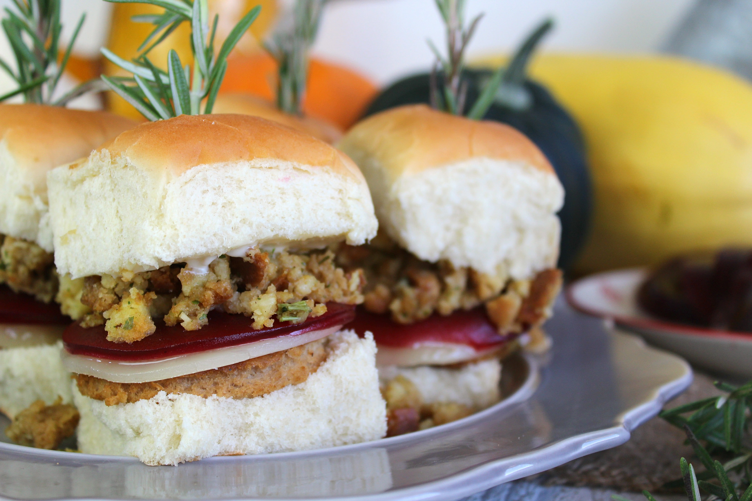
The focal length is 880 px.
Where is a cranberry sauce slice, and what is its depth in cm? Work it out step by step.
Pixel: (195, 339)
Endpoints: (67, 350), (353, 316)
Apparent size = √((353 - 67)² + (350 - 316)²) = 288 px
Real size ≈ 5.8 cm
Depth = focal length · real size / apparent size = 880 · 5.8 / 288 = 17.7 cm
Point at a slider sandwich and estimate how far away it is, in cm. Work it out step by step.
Pixel: (217, 291)
Endpoints: (174, 120), (255, 451)
Apparent size = √((255 - 174)² + (451 - 120)²) = 341 px
Real size ≈ 7.0 cm
Depth = focal length · real size / apparent size = 880 · 7.0 / 341 = 18.1 cm
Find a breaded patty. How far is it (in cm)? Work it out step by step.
Pixel: (220, 378)
Endpoints: (83, 393), (324, 360)
Apparent size = √((324 - 83)² + (393 - 360)²) = 243 px
Real size ≈ 5.0 cm
Depth = focal length · real size / apparent size = 880 · 5.0 / 243 = 18.1 cm
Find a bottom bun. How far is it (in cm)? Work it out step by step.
Pixel: (246, 418)
Endpoints: (80, 441), (380, 393)
Apparent size = √((380 - 80)² + (441 - 393)²) = 304 px
Real size ≈ 6.4 cm
Depth = focal length · real size / apparent size = 880 · 6.4 / 304 = 18.5 cm
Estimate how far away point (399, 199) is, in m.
0.211
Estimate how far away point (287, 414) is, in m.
0.187
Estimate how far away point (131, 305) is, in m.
0.176
